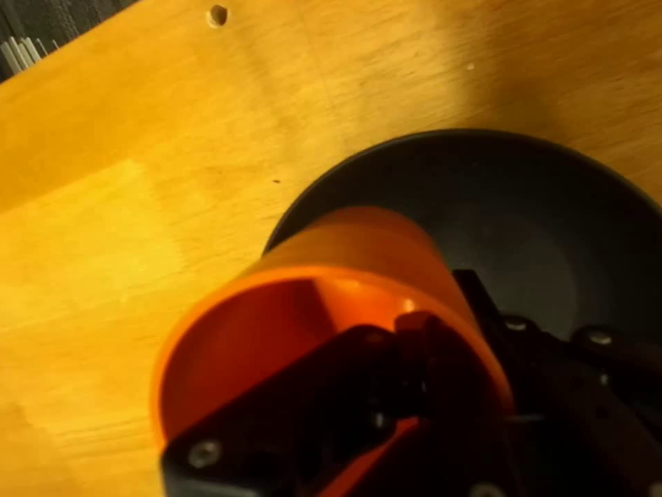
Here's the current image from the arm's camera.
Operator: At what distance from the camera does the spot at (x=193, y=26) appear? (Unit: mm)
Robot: 265 millimeters
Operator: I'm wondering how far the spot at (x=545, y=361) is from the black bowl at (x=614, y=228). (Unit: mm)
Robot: 111 millimeters
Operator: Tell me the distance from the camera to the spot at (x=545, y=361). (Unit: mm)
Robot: 102 millimeters
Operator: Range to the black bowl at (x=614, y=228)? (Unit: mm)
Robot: 187 millimeters
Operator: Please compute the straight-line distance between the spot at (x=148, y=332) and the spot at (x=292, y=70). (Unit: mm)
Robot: 199 millimeters
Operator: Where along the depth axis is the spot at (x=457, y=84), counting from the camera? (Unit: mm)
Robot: 227 millimeters
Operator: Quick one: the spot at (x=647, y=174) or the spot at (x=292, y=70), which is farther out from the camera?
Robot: the spot at (x=292, y=70)
